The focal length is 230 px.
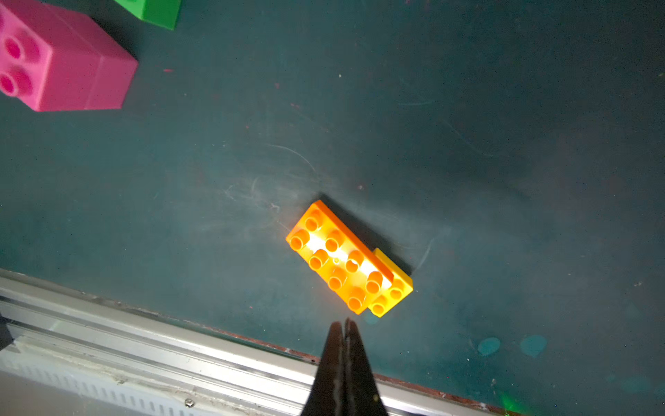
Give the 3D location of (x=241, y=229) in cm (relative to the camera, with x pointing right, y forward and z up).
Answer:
(-6.5, 16.4, -1.6)

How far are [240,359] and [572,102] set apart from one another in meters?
0.282

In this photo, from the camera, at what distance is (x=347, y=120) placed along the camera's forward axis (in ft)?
0.424

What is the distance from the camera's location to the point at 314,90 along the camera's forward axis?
4.97 inches

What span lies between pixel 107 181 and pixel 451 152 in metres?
0.229

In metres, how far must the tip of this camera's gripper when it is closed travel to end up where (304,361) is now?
0.137

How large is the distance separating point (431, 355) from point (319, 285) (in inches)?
3.98

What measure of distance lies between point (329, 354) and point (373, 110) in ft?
0.356

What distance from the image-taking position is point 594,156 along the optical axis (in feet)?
0.391

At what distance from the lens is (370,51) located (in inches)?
4.60

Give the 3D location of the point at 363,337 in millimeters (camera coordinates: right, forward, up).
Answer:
(23, 183, -96)

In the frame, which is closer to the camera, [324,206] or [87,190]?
[324,206]

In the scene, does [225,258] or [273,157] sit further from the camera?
[225,258]

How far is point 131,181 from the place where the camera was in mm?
163

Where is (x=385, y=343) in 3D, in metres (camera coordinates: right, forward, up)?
(0.040, 0.182, -0.100)

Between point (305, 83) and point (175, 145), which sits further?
point (175, 145)

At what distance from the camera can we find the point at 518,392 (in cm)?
18.0

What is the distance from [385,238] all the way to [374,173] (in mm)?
41

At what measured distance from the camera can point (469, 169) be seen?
12.9 cm

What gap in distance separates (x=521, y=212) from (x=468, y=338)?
93mm

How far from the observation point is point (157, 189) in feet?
0.531

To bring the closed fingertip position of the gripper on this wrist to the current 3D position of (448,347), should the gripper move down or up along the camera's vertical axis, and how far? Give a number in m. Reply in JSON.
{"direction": "down", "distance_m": 0.048}

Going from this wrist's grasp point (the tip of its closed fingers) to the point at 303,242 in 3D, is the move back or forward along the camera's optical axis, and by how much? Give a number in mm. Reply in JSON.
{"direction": "forward", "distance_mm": 41}

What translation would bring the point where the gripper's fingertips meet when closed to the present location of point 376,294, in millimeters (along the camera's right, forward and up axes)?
(24, 41, 2)

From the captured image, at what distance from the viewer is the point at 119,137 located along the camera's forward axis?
153 mm

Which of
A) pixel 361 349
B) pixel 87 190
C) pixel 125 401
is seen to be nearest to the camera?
pixel 361 349

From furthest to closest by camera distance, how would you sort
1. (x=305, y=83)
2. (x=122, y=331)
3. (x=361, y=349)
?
(x=122, y=331) → (x=305, y=83) → (x=361, y=349)
